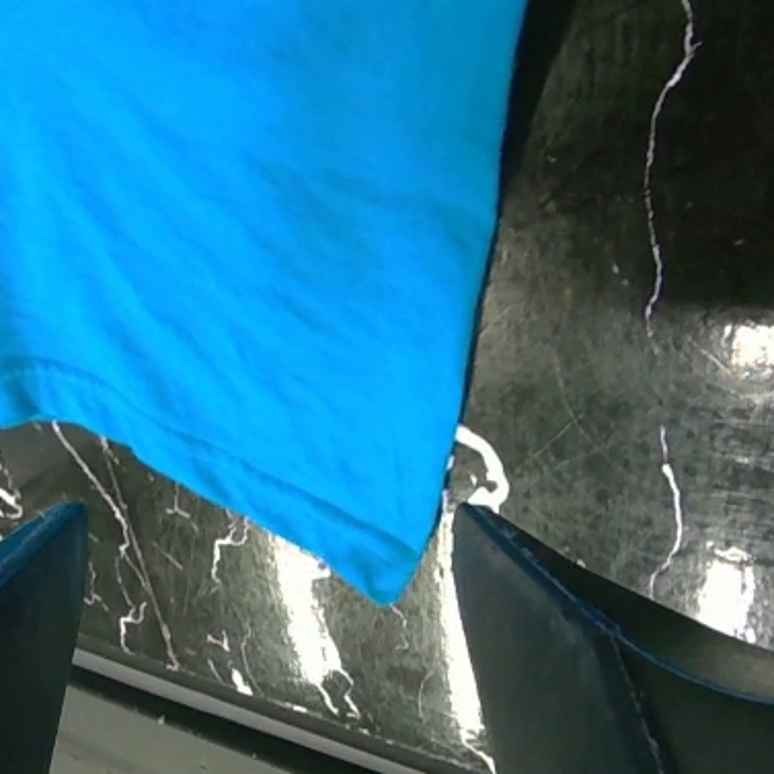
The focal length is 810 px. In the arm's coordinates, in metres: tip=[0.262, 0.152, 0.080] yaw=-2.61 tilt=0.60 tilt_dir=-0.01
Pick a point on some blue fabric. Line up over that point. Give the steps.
Blue fabric: pixel (189, 144)
Where the gripper would land: (409, 362)
Gap right in the image ≈ -0.059 m
Gap up in the image ≈ 0.046 m
Image right, in the arm's axes = (cos(yaw), sin(yaw)) = (cos(-2.61), sin(-2.61)) = (-0.862, -0.507)
Image up, in the arm's axes = (-sin(yaw), cos(yaw)) = (0.507, -0.862)
Move = gap right × image right + gap up × image up = -0.059 × (-0.862, -0.507) + 0.046 × (0.507, -0.862) = (0.074, -0.010) m
Target = tip + move = (0.262, 0.152) + (0.074, -0.010) = (0.336, 0.142) m
Distance to move = √(0.074² + (-0.010)²) = 0.075 m
Lined up already (within 0.02 m)? 0.075 ≥ 0.02, so no
